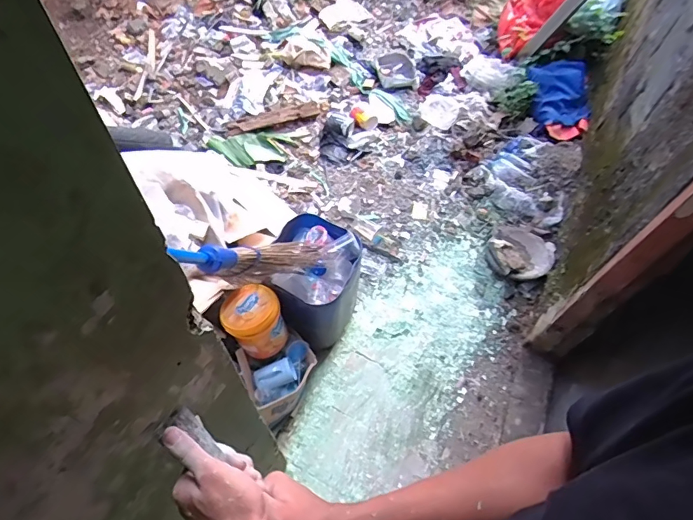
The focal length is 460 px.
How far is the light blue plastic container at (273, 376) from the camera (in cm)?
134.8
